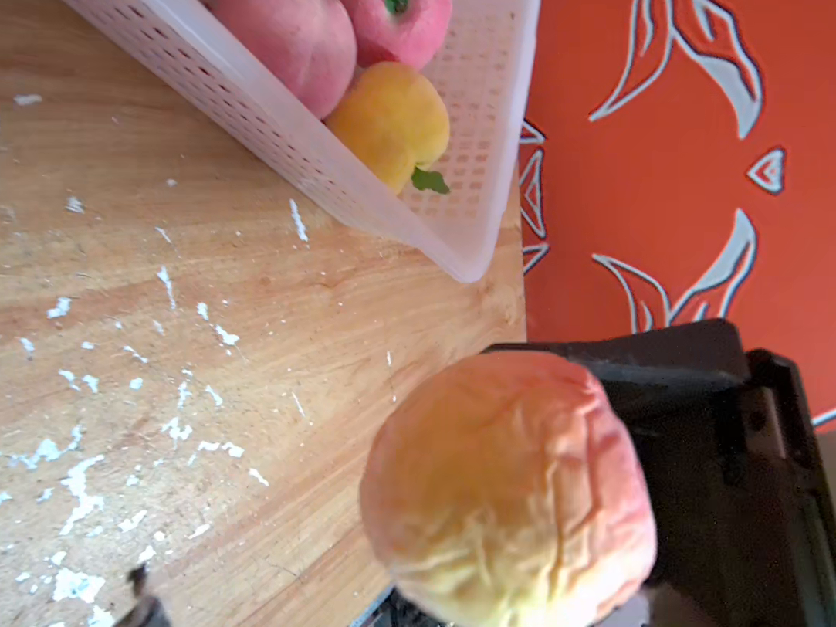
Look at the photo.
**Question:** Is the gripper's horizontal pixel coordinate larger or smaller than the peach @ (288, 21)'s, when x is measured from the left edge of the camera image?
**Answer:** larger

**Question:** Where would you grab the peach, its right or left side, to pull it out toward the nearest side edge of the image?
**Answer:** left

